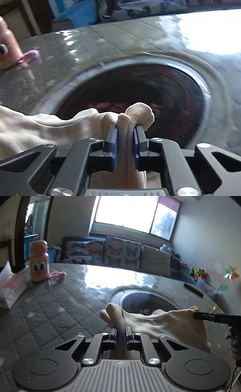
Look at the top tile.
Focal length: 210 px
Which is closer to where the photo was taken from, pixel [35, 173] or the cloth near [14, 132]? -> pixel [35, 173]
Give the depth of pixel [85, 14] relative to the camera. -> approx. 1559 millimeters
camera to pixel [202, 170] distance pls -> approx. 77 millimeters
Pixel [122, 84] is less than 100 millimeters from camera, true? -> no
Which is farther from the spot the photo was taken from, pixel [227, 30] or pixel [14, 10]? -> pixel [14, 10]
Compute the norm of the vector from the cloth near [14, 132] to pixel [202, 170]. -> approx. 239 millimeters
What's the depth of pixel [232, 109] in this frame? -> approx. 235 millimeters
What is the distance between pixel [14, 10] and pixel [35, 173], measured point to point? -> approx. 3130 millimeters
